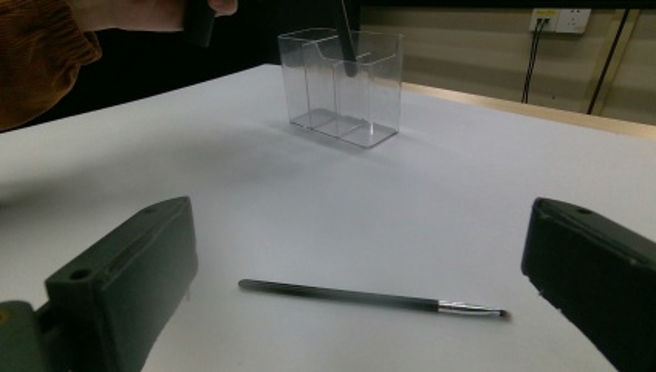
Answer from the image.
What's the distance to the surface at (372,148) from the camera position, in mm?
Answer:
Roughly 346 mm.
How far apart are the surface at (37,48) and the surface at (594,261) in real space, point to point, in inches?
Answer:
Roughly 14.2 in.
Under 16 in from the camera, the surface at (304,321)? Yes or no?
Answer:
Yes.
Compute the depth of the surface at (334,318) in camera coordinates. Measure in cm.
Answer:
Roughly 18.1 cm.
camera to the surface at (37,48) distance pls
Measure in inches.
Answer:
Roughly 10.2 in.
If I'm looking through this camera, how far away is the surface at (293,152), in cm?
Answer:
Roughly 35.0 cm.
